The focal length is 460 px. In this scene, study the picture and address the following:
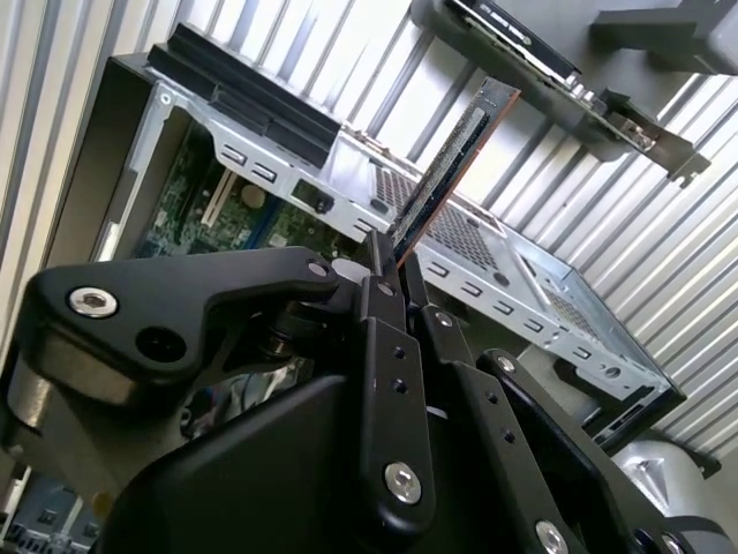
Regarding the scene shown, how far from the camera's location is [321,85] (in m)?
0.34

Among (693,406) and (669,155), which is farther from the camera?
(693,406)

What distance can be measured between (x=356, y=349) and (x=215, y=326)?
0.093 ft

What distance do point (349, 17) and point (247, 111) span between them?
15.8 cm

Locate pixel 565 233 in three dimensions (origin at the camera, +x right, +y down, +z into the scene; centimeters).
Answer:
(17.7, -3.8, 40.7)

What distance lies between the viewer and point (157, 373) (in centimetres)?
6.2

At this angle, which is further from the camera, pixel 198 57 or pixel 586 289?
pixel 586 289

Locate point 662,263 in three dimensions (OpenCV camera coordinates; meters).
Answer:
(0.275, -0.012, 0.421)

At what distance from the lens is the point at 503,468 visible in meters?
0.07

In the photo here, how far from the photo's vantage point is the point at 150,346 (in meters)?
0.07

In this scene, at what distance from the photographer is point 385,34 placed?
32.8 centimetres

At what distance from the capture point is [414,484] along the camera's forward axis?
2.51 inches

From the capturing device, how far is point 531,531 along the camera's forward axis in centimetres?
6.3

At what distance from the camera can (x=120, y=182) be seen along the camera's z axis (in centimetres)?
21.5

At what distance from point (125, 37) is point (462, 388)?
363 mm

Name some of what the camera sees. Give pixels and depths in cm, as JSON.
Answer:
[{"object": "ram", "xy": [449, 167], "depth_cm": 13.4}]

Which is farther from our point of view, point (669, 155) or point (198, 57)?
point (669, 155)

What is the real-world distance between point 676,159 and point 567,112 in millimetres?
111
